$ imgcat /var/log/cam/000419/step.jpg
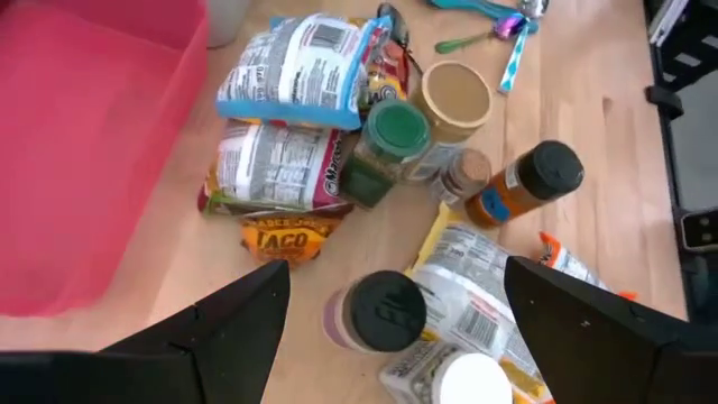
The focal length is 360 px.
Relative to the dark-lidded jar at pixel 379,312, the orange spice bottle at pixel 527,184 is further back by 8.3cm.
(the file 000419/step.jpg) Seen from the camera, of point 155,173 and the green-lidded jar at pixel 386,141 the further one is point 155,173.
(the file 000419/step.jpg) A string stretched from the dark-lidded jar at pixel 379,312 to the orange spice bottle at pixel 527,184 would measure 16.2cm.
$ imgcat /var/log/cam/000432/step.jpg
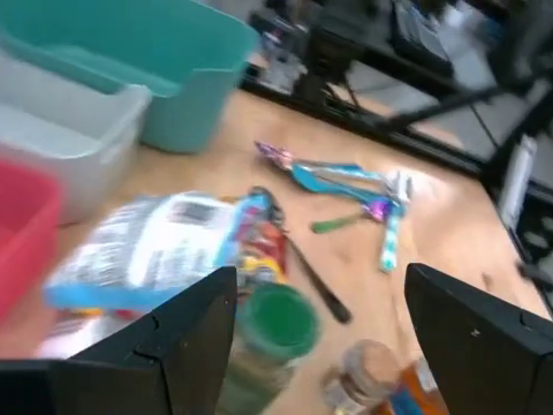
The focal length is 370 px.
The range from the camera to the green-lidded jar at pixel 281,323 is 19.4cm.
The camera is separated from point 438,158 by 65.7cm.
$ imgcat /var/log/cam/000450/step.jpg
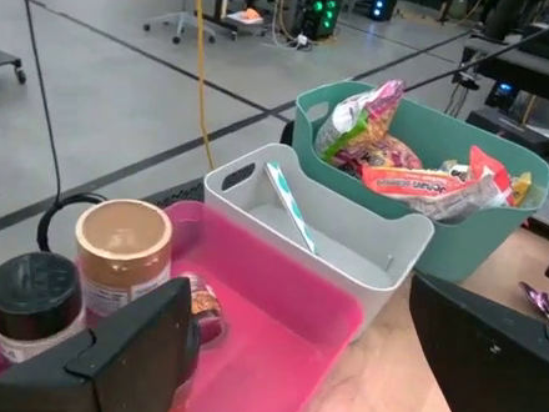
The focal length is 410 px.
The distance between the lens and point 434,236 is 41.4cm.
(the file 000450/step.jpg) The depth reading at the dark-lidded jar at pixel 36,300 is 19.5cm.
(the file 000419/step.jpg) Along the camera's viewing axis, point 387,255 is 32.6cm out.
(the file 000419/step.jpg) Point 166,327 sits 6.6cm from the camera.
